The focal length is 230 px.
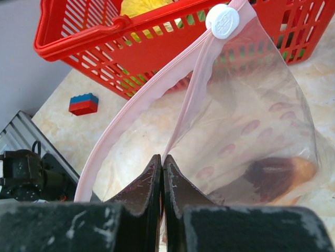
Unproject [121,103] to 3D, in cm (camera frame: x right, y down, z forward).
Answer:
(-11.1, -5.4, 55.2)

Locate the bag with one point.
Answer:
(261, 120)

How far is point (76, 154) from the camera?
544mm

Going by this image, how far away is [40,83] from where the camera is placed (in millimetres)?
690

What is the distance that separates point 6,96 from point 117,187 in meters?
0.437

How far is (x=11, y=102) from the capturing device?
651mm

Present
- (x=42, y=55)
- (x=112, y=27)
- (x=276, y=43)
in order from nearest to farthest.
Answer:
(x=112, y=27) → (x=42, y=55) → (x=276, y=43)

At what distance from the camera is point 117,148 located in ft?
1.668

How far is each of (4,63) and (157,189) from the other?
2.230ft

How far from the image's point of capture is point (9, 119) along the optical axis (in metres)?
0.672

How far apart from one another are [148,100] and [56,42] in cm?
25.2

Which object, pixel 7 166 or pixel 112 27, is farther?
pixel 7 166

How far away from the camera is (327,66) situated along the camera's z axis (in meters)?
0.410

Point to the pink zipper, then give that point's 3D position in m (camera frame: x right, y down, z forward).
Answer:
[156,86], at (-0.006, -0.023, 0.133)

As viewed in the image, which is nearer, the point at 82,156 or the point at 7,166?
the point at 7,166

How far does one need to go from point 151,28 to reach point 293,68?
0.958 feet

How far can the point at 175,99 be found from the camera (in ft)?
1.644

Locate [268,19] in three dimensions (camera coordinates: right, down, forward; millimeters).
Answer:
(139, -147, 309)

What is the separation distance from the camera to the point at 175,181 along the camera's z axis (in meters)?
0.098
